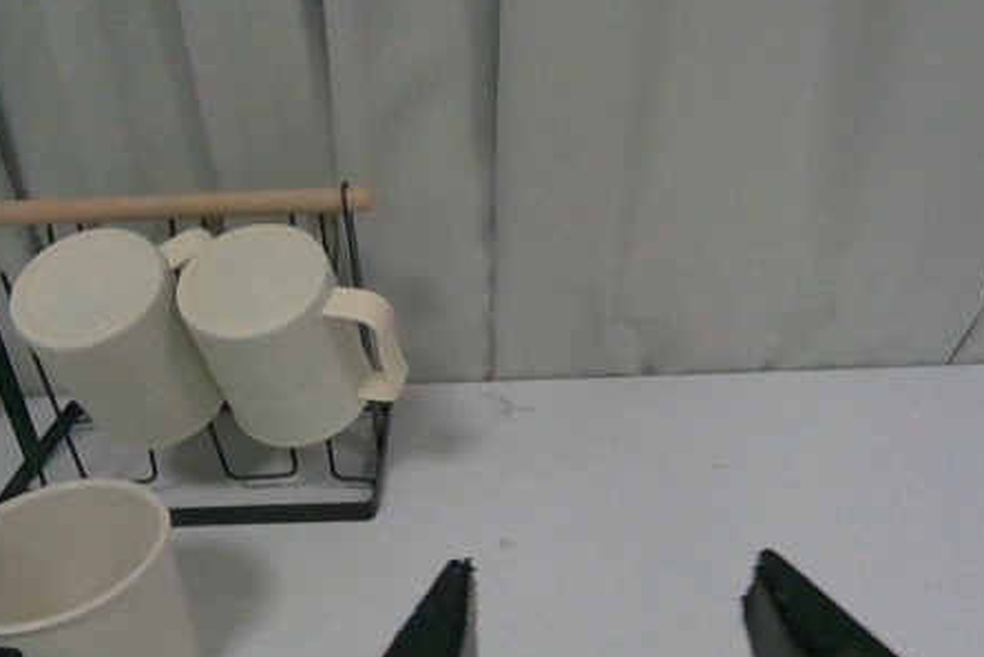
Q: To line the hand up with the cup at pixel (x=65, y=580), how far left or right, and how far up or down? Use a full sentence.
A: The horizontal and vertical correction to target the cup at pixel (x=65, y=580) is 21.6 cm to the left and 22.3 cm down.
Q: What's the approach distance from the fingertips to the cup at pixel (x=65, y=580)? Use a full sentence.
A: Measured along the approach axis, the fingertips are short of the cup at pixel (x=65, y=580) by 23.5 cm.
